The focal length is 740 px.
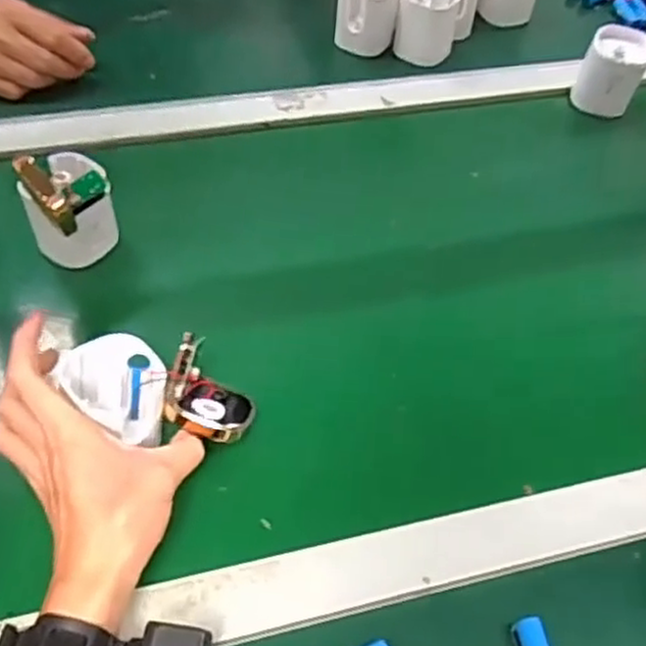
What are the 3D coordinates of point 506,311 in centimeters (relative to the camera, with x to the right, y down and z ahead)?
(16.5, -1.1, 66.6)

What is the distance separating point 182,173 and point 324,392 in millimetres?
240

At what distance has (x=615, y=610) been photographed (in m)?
0.431

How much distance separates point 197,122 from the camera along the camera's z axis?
683mm

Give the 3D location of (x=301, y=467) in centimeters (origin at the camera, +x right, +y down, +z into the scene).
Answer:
(-2.0, 13.3, 68.0)

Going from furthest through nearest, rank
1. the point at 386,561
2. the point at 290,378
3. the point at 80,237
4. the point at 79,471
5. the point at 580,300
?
the point at 290,378
the point at 580,300
the point at 80,237
the point at 386,561
the point at 79,471

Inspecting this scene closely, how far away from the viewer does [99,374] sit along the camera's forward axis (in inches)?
17.51

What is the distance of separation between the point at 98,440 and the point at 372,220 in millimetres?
387

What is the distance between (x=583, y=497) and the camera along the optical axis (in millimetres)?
463

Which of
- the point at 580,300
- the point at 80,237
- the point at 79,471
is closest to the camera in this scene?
the point at 79,471

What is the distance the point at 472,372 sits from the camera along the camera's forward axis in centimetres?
67.6

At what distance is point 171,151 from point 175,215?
56mm

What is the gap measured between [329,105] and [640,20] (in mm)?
402

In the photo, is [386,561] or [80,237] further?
[80,237]

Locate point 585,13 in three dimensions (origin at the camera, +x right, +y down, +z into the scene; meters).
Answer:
(0.316, -0.373, 0.891)

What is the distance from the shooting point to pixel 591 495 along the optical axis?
0.465 m

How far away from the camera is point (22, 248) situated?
629 mm

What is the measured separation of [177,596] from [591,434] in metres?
0.370

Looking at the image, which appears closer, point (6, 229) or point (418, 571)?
point (418, 571)

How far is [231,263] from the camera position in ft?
2.249

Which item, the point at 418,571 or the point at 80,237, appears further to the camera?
the point at 80,237

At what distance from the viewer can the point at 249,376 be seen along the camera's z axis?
686 mm

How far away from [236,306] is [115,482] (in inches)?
12.25
